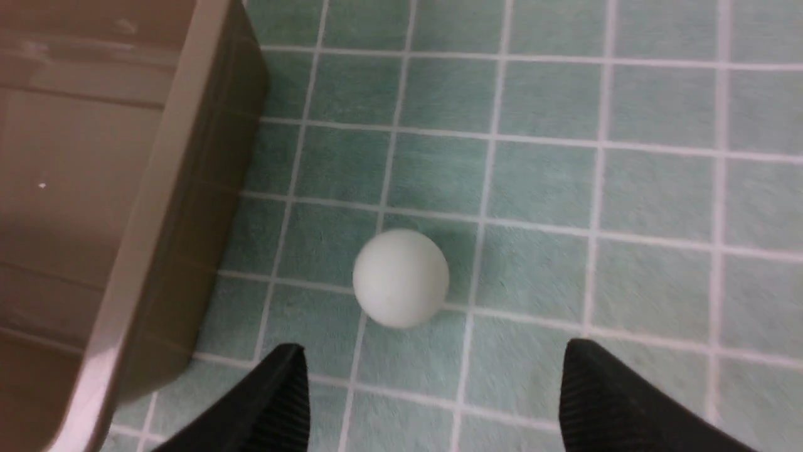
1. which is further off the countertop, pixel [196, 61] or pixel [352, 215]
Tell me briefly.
Of pixel [196, 61] and pixel [352, 215], pixel [196, 61] is higher.
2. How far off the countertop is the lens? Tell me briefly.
The camera is 25 cm above the countertop.
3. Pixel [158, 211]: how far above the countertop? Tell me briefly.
Measured up from the countertop, pixel [158, 211] is at 9 cm.
